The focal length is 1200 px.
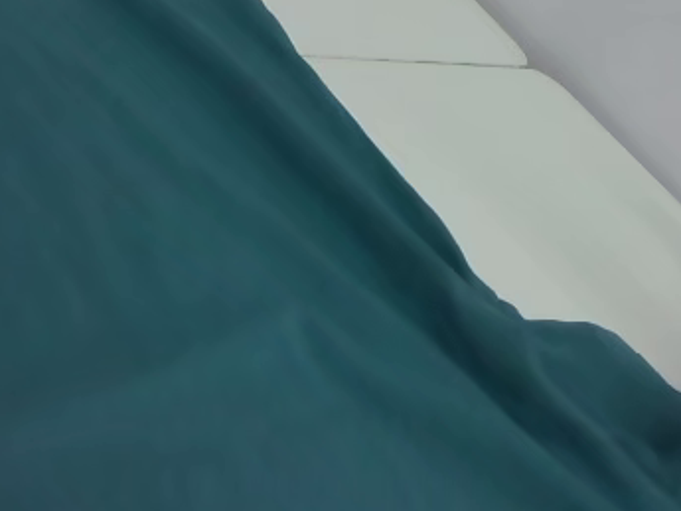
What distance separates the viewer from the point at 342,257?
1.642 feet

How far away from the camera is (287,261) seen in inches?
18.66

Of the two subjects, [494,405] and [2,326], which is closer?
[2,326]

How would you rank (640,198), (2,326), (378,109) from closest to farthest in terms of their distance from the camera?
1. (2,326)
2. (378,109)
3. (640,198)

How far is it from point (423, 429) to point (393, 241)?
0.11m

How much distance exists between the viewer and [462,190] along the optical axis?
24.94 inches

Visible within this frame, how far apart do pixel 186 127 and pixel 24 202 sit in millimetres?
111

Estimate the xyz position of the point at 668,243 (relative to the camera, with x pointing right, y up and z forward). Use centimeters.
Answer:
(20.9, 0.8, 76.5)

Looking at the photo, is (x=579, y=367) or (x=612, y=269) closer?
(x=579, y=367)

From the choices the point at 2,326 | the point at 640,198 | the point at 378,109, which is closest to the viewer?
the point at 2,326

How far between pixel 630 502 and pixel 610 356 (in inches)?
3.73

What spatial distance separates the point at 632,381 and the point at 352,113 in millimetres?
196

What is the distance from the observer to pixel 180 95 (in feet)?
1.70

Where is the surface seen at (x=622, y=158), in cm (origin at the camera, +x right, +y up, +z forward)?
(19.8, 6.8, 84.0)

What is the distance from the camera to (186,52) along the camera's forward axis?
1.806 ft

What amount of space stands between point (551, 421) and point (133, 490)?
0.20 metres

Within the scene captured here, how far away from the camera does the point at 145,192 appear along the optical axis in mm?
450

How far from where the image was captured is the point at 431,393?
467 mm

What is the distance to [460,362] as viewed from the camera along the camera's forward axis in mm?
492

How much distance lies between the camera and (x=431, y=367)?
48.0 cm

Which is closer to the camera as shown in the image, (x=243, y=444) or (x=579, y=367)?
(x=243, y=444)

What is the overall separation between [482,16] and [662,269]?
0.861ft

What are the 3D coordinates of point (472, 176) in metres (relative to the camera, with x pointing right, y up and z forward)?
(0.072, 0.043, 0.654)
